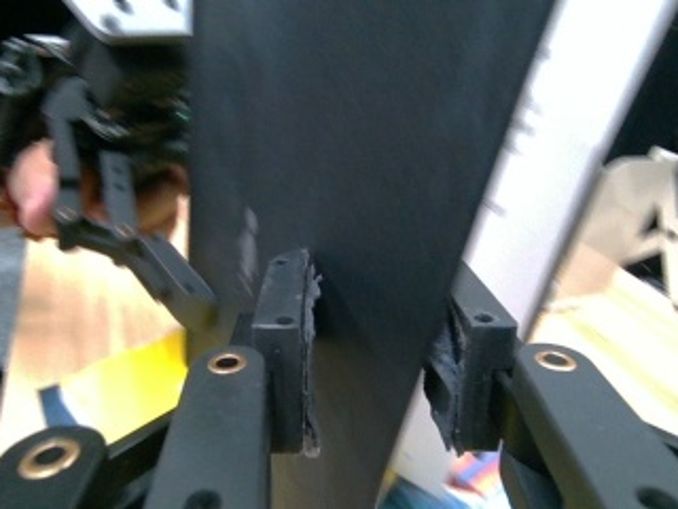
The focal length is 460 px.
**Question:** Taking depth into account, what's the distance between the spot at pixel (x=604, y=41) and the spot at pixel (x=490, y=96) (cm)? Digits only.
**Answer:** 8.8

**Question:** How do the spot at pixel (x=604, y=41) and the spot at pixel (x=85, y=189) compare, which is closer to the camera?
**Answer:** spot at pixel (x=604, y=41)

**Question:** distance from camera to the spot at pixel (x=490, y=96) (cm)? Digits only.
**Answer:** 7.5

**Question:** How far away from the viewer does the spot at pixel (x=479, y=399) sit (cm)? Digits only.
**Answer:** 7.6

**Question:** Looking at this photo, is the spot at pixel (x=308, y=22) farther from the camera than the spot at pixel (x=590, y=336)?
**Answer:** Nope

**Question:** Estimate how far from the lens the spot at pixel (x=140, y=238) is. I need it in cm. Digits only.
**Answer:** 18.9

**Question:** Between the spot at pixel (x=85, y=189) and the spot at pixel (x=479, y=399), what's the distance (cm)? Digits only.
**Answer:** 19.4

